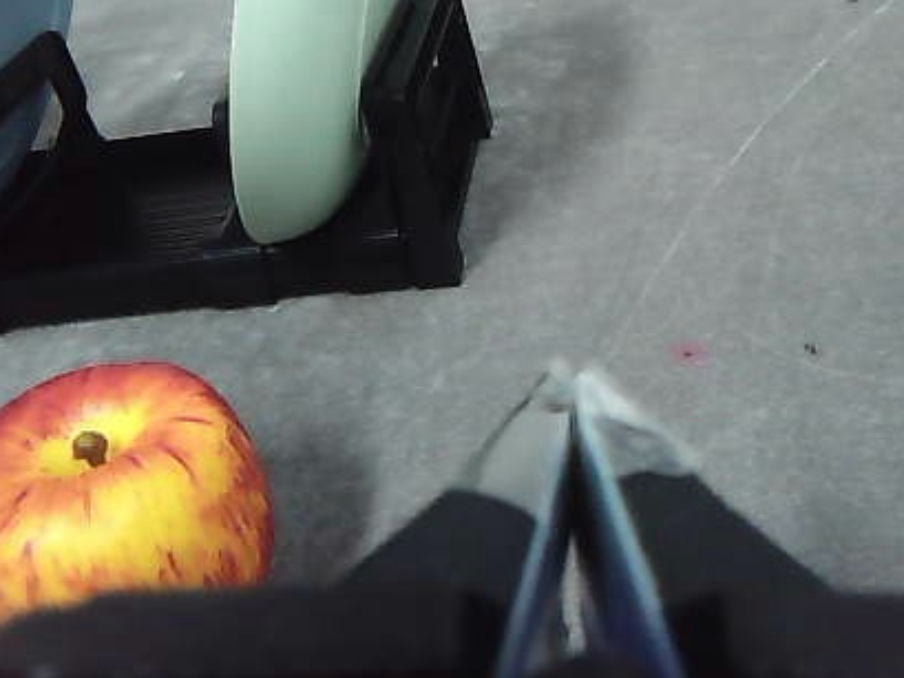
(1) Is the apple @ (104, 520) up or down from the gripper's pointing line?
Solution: down
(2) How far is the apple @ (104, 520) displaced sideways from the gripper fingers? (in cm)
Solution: left by 9.8 cm
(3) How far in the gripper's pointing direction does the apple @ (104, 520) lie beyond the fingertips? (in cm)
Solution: 5.6 cm
